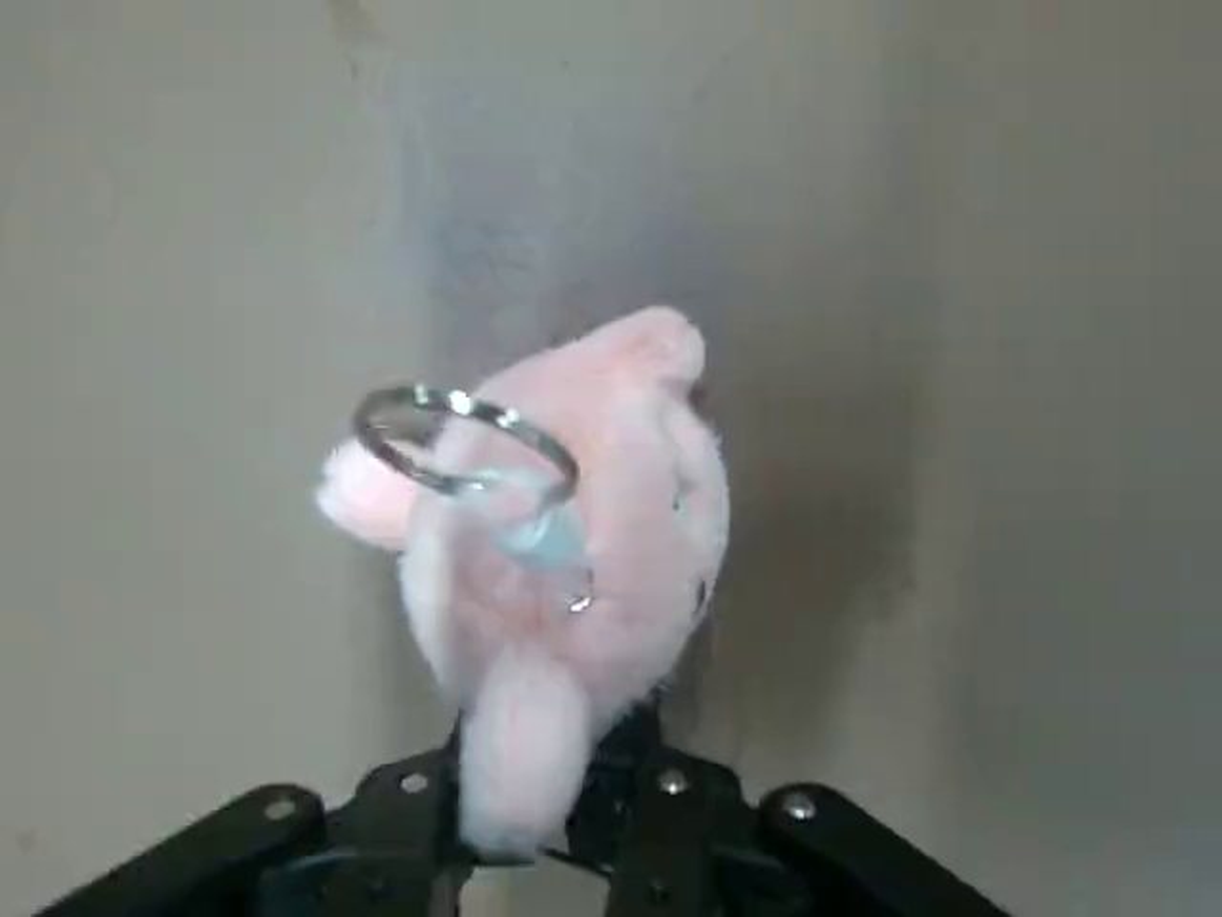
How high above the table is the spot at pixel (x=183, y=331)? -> 0 millimetres
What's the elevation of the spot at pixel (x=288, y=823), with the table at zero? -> 110 millimetres
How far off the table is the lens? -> 196 millimetres
